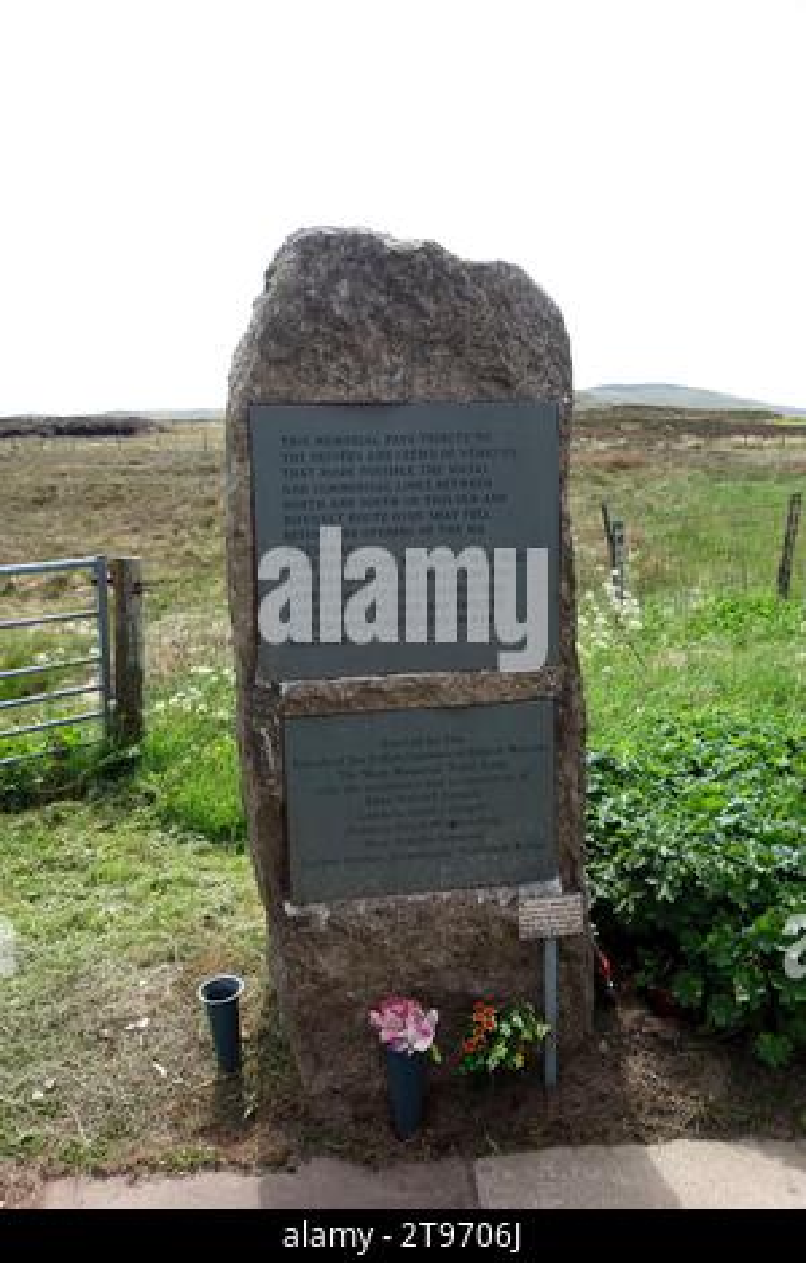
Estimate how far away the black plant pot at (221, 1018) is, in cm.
366.0
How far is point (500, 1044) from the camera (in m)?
3.48
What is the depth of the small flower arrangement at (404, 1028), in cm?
335.7
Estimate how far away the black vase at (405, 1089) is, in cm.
338.3
